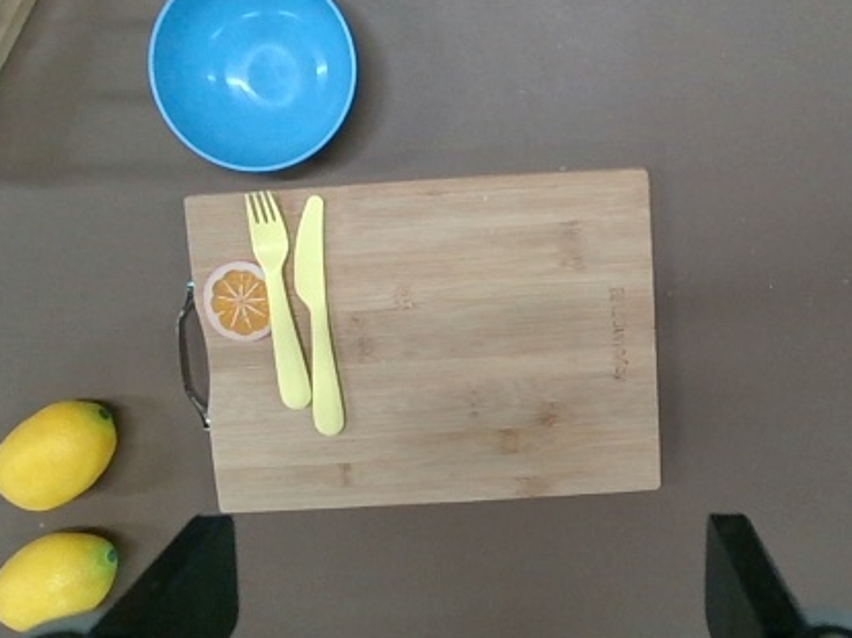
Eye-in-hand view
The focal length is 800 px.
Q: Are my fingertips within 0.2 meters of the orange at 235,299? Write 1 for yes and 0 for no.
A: 0
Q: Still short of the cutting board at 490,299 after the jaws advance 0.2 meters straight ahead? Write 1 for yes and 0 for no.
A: 1
